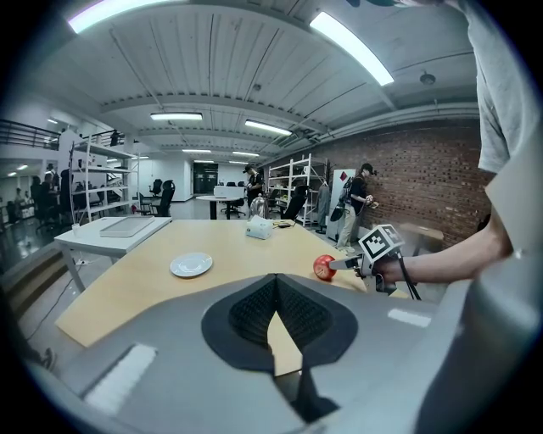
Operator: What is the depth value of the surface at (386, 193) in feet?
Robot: Along the camera's viewing axis, the surface at (386, 193) is 6.6 feet out.
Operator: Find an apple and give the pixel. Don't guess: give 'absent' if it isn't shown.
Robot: (325, 268)
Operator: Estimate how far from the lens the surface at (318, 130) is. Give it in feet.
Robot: The z-distance from the camera to the surface at (318, 130) is 9.7 feet.
